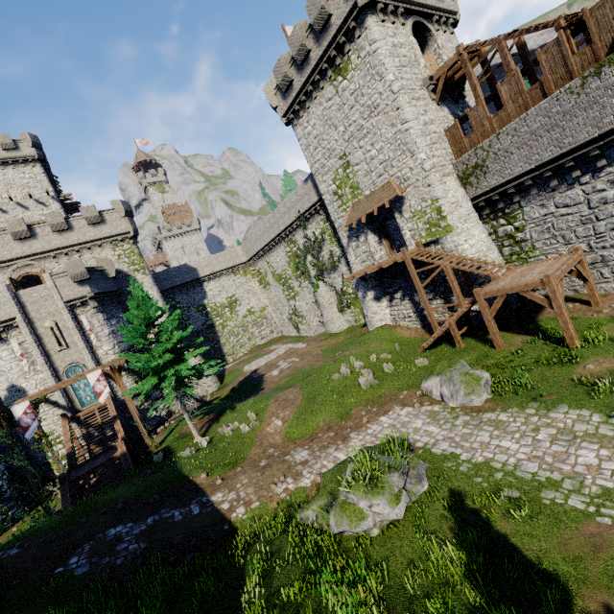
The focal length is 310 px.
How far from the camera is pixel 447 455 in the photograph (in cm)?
1040

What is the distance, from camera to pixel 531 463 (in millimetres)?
8688

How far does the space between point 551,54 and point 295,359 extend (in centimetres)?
2814

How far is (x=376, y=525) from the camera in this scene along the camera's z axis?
8703 millimetres

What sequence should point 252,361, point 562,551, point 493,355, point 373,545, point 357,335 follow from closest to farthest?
point 562,551 < point 373,545 < point 493,355 < point 357,335 < point 252,361

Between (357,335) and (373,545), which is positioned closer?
(373,545)

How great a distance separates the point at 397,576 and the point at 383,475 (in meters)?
2.34

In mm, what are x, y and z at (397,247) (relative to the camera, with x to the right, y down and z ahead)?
(8186, -5327, 27719)

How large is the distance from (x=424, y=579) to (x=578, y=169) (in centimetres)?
1779

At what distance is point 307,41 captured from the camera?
21.0 metres

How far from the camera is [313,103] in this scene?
23.4 meters

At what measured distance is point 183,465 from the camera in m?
16.0

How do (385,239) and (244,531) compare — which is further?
(385,239)

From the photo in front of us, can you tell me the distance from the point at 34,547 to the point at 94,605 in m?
5.50

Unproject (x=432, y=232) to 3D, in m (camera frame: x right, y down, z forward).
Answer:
(8.14, -4.83, 19.95)

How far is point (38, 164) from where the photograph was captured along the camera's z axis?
39.6 meters

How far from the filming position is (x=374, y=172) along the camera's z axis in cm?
2155

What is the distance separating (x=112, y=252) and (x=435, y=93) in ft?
108

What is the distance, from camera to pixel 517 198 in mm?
17297

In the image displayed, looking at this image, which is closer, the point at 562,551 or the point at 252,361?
the point at 562,551

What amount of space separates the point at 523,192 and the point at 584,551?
16.9m

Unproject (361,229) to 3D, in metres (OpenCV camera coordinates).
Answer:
(4.33, -6.17, 24.52)

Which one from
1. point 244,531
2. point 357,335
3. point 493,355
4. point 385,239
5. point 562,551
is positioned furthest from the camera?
point 357,335
